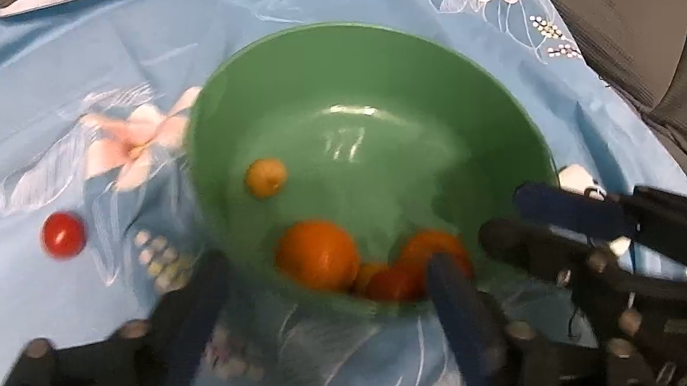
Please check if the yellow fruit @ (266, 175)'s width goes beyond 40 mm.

No.

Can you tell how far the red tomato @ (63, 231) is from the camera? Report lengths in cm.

The camera is 18.0 cm from the red tomato @ (63, 231).

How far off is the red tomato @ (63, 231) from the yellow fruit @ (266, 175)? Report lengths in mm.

Straight line: 142 mm.

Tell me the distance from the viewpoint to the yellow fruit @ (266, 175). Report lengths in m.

Estimated at 0.229 m.

